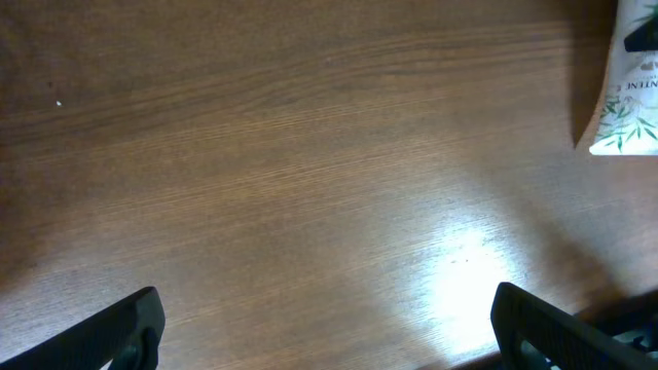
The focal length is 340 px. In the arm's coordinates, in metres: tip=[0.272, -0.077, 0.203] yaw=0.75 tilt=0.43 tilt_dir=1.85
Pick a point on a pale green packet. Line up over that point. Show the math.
Pale green packet: pixel (627, 137)
Spot straight below the gripper: (281, 204)
Gap right in the picture ≈ 0.358 m
Gap up in the picture ≈ 0.069 m
Picture right, in the arm's axes = (cos(yaw), sin(yaw)) = (cos(0.75), sin(0.75)) = (0.732, 0.682)
Picture up, in the arm's axes = (-sin(yaw), cos(yaw)) = (-0.682, 0.732)
Move = gap right × picture right + gap up × picture up = 0.358 × (0.732, 0.682) + 0.069 × (-0.682, 0.732) = (0.215, 0.295) m
Target = tip + move = (0.272, -0.077) + (0.215, 0.295) = (0.487, 0.218) m
Length of the move = √(0.215² + 0.295²) = 0.365 m
Lined up to begin with (within 0.02 m)? 0.365 ≥ 0.02, so no
